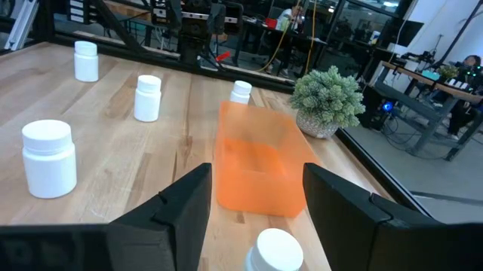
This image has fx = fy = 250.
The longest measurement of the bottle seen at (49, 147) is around 3.2 in.
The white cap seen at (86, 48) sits 18.2 in from the camera.
